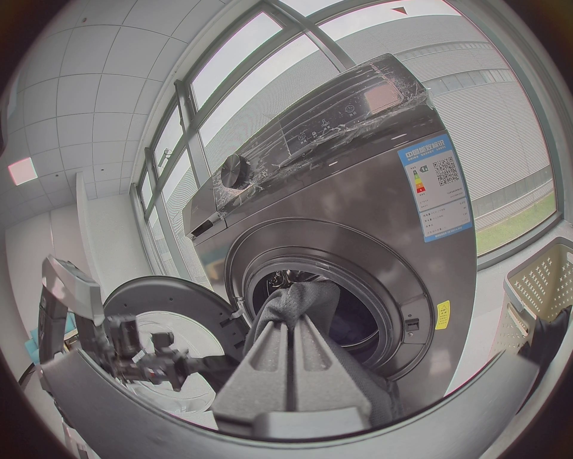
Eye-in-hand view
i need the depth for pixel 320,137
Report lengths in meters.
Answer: 0.168 meters, roughly.
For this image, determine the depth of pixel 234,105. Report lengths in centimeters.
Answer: I'd say 113.8 centimeters.
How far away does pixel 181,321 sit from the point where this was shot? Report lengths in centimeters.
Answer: About 29.3 centimeters.
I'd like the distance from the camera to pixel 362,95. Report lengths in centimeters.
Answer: Looks like 13.3 centimeters.
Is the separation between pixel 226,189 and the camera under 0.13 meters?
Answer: nope
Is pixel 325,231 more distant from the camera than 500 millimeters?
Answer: nope
